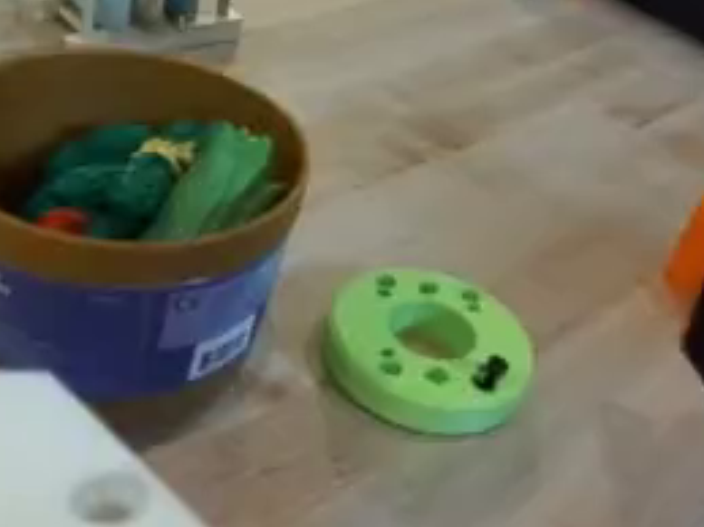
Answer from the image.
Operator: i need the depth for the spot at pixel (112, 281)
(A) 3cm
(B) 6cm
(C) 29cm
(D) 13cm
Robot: C
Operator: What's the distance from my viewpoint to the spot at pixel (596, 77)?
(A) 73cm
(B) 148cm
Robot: A
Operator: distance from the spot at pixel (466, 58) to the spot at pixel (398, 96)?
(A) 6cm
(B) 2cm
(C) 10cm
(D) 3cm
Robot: C
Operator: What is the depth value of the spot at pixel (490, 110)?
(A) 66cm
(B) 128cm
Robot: A
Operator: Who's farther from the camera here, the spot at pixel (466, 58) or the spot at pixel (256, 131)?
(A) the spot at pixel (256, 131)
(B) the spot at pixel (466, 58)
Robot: B
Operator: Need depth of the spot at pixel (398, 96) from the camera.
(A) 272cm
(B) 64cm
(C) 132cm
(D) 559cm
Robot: B
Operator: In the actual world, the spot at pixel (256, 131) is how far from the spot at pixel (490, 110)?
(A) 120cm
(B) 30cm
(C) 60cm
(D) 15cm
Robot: B
